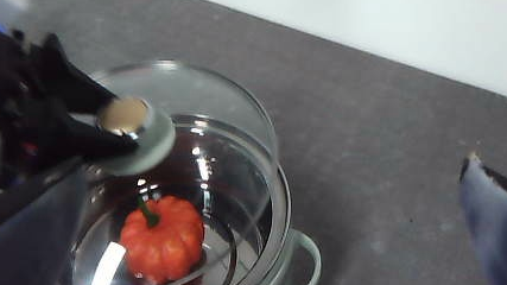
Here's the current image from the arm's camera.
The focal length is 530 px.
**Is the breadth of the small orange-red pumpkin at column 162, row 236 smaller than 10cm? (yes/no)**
Yes

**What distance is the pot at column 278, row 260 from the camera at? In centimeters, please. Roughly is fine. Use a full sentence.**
The pot at column 278, row 260 is at a depth of 46cm.

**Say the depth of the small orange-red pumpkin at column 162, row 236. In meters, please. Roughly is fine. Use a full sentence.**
Relative to the camera, the small orange-red pumpkin at column 162, row 236 sits at a depth of 0.50m.

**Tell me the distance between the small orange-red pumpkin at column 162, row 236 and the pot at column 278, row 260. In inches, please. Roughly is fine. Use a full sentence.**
The pot at column 278, row 260 lies at a distance from the small orange-red pumpkin at column 162, row 236 of about 5in.

